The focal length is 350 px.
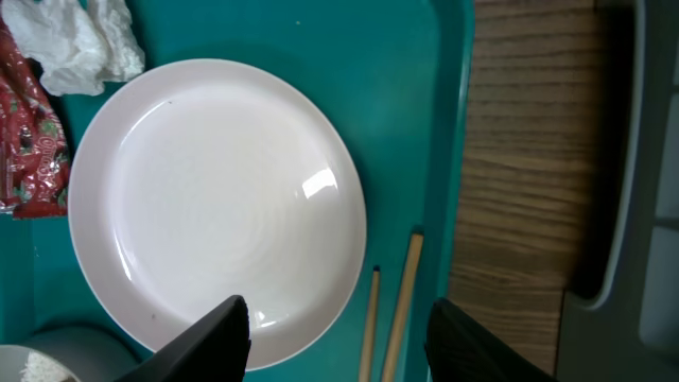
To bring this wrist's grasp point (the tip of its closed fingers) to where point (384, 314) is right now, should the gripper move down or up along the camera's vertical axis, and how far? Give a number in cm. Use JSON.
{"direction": "down", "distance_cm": 4.2}

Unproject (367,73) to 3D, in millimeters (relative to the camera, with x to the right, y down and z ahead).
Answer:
(18, -67, 198)

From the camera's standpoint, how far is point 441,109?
0.190 metres

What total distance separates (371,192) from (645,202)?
4.96 inches

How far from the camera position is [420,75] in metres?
0.193

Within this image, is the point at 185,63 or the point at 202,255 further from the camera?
the point at 202,255

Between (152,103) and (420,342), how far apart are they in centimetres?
21.5

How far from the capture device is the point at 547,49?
0.184 meters

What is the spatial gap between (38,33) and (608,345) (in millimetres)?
339

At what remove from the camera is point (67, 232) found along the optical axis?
24.1 centimetres

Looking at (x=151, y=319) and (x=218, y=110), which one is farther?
(x=151, y=319)

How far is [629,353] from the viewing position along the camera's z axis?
0.490 feet

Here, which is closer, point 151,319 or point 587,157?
point 587,157

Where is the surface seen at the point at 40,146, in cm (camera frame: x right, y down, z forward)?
(-18.9, -2.7, 21.8)

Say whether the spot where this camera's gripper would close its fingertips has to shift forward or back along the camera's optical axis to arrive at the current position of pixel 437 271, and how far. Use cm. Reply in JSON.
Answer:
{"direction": "forward", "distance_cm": 9.8}

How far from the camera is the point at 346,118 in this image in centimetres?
20.2

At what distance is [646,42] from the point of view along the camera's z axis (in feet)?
0.485

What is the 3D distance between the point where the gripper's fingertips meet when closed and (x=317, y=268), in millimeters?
110

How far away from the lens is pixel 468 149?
196 millimetres

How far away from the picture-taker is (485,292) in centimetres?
20.4

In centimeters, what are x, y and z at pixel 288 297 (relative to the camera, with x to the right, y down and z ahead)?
(-3.0, 6.6, 21.1)

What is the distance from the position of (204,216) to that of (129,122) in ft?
0.238

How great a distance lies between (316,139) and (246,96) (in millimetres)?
48

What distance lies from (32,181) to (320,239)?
18.9 centimetres

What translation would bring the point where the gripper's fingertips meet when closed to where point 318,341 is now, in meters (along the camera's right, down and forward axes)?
(-0.011, 0.063, 0.126)
